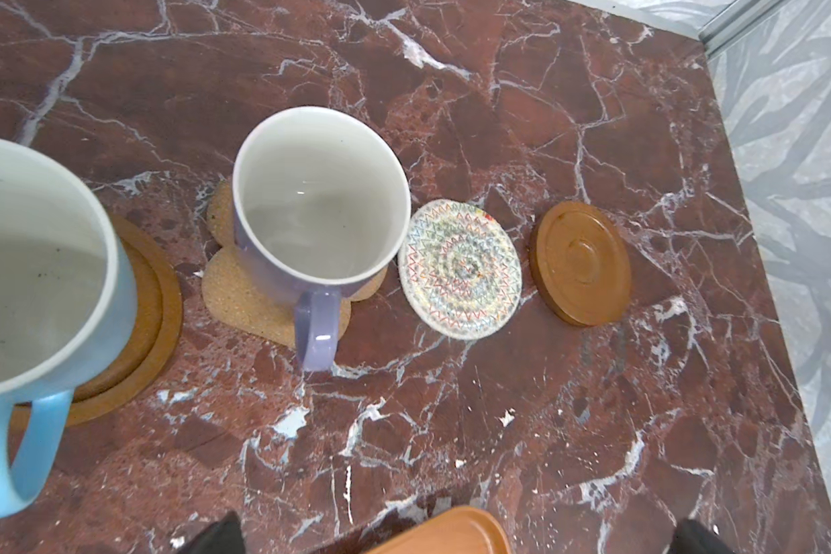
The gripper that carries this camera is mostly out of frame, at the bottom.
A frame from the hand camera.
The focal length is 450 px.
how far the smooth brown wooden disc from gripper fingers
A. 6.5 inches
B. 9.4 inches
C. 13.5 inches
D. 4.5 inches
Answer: C.
